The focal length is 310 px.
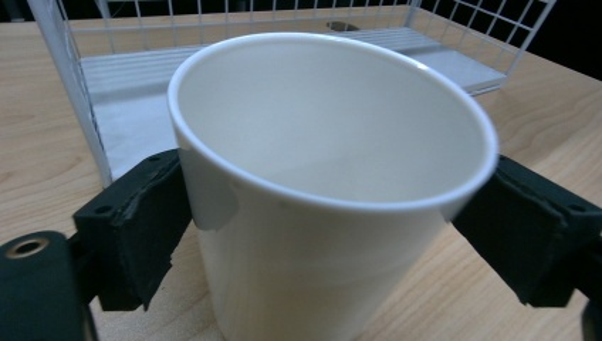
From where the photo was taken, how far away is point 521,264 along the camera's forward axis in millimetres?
72

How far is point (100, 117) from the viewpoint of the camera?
0.653 feet

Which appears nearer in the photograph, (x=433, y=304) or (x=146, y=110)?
(x=433, y=304)

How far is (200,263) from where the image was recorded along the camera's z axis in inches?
5.70

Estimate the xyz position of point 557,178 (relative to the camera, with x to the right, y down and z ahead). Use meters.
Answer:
(0.203, 0.006, 0.243)

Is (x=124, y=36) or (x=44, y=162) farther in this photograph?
(x=124, y=36)

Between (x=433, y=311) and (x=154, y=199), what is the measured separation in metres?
0.135

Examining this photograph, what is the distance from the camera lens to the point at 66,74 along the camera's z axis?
12.0cm

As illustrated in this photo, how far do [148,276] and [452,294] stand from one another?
0.468 feet

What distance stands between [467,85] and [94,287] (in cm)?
34.3

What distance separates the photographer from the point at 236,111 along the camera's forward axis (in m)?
0.107

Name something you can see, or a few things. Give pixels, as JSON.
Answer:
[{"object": "white cup", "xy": [320, 192]}]

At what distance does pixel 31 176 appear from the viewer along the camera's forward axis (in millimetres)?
169

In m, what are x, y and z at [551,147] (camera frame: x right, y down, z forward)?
(0.227, -0.022, 0.277)

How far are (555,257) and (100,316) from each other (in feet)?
0.500

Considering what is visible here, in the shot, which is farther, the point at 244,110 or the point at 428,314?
the point at 428,314

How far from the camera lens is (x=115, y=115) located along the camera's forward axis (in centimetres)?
20.2

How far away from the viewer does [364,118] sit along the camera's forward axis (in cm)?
11.6
